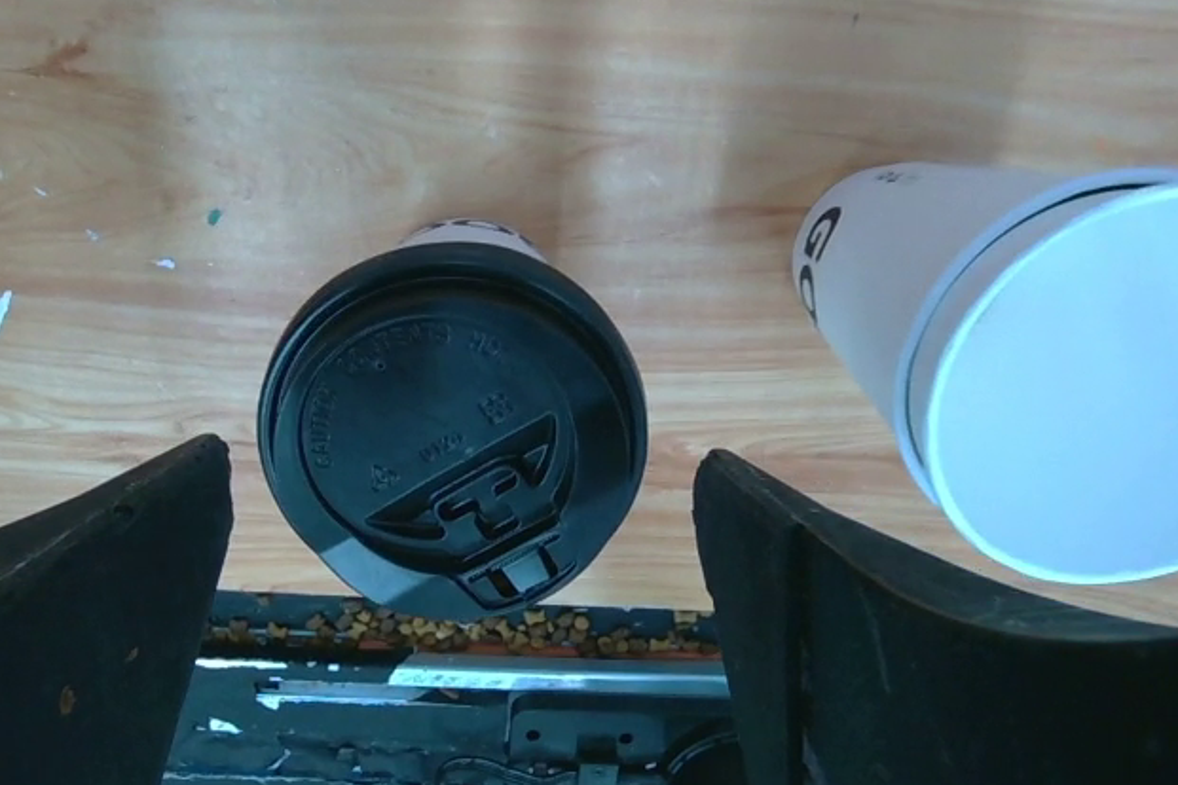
Looking through the camera, the black lid at (x=452, y=401) is about 16.9 cm away.
The camera is separated from the takeout coffee cup at (x=1055, y=315) by 15.8 cm.
The black lid at (x=452, y=401) is roughly 8.2 cm across.
